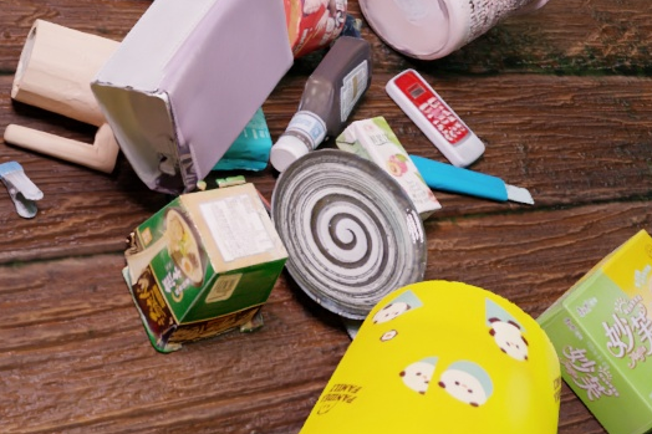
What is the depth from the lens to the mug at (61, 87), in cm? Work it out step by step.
Edges: (89, 33), (54, 158)
Actual size across the view: about 12.0 cm
Size in pixels = sqrt((89 - 54)^2 + (158 - 33)^2) = 130 px
Focal length: about 1140 px
Depth = focal length * actual size / size in pixels = 1140 * 12.0 / 130 = 105.2 cm
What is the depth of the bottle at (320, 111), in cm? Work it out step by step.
Edges: (362, 37), (281, 172)
Actual size across the view: about 16.7 cm
Size in pixels = sqrt((362 - 281)^2 + (172 - 37)^2) = 157 px
Depth = focal length * actual size / size in pixels = 1140 * 16.7 / 157 = 121.3 cm
